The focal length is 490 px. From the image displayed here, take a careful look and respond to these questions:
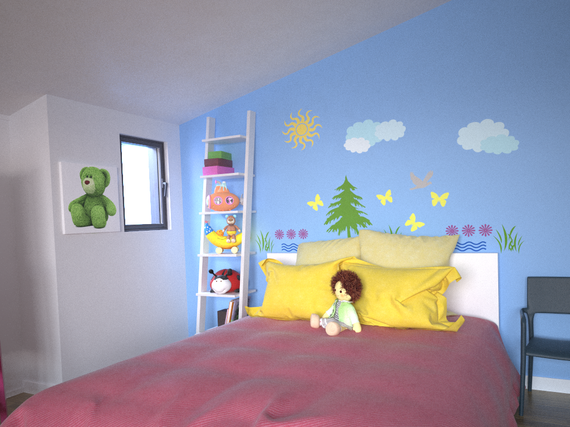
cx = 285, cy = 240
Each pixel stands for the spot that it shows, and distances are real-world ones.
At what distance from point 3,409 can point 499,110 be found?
3198 mm

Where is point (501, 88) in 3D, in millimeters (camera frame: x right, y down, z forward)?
(1270, -894, 2888)

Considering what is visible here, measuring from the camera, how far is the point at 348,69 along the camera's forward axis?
3.31 m

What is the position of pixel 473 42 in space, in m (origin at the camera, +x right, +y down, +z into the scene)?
(1.13, -1.18, 2.94)

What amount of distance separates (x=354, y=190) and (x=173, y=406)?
6.94ft

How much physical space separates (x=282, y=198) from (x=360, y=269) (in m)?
1.08

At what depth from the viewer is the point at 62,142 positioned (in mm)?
3016

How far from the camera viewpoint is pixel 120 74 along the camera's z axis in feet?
9.55

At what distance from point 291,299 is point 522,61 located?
1.90 metres

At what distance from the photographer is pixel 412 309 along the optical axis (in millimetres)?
2475

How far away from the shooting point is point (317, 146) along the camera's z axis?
11.3 feet

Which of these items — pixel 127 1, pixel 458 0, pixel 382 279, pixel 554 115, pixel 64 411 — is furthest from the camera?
pixel 458 0

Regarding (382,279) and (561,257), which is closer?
(382,279)

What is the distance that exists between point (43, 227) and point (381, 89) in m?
2.30

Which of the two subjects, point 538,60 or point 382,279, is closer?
point 382,279

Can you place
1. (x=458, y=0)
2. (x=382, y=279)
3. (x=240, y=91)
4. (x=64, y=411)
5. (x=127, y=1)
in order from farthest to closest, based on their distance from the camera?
(x=240, y=91) > (x=458, y=0) > (x=382, y=279) > (x=127, y=1) > (x=64, y=411)

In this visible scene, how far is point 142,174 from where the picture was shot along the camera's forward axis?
12.1 ft

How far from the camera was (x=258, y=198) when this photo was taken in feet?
12.1

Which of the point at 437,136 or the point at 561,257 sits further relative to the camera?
the point at 437,136

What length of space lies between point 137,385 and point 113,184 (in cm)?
188

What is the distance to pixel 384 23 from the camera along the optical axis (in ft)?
10.1

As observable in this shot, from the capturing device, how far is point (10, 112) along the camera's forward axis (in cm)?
305

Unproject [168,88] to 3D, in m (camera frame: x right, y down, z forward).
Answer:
(-0.77, -1.01, 3.25)
